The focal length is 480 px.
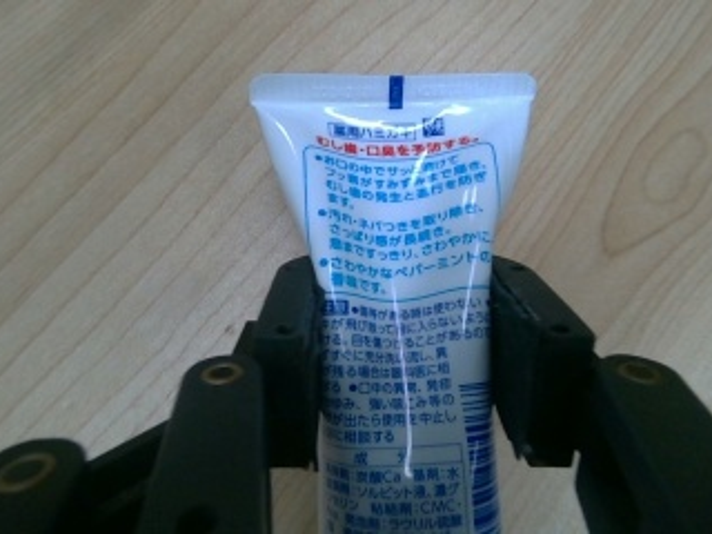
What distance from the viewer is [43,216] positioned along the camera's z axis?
125 mm

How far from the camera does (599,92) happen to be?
136 millimetres

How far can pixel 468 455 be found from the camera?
0.082 m

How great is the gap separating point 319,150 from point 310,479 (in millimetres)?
78

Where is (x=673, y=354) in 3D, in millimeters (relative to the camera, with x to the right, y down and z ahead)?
(83, 23, 127)

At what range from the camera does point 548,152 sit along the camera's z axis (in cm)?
13.3

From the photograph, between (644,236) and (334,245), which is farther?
(644,236)

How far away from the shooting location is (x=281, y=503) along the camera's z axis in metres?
0.114

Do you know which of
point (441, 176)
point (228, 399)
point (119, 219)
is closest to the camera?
point (228, 399)

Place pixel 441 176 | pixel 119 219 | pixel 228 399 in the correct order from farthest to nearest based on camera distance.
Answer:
pixel 119 219 → pixel 441 176 → pixel 228 399

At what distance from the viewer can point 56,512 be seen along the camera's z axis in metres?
0.049

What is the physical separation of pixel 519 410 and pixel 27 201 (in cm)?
12.9

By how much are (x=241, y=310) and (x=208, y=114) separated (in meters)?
0.054

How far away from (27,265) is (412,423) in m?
0.107

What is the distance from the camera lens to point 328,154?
8.8cm

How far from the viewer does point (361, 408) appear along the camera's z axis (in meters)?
0.083

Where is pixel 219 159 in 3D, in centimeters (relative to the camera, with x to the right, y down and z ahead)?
(-3.7, -2.9, 12.9)

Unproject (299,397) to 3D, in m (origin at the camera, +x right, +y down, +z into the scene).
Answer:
(-0.009, 0.020, 0.074)

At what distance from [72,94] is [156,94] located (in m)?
0.023

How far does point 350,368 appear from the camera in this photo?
3.33 inches

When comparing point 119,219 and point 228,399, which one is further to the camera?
point 119,219

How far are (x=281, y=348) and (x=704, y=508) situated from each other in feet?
0.174
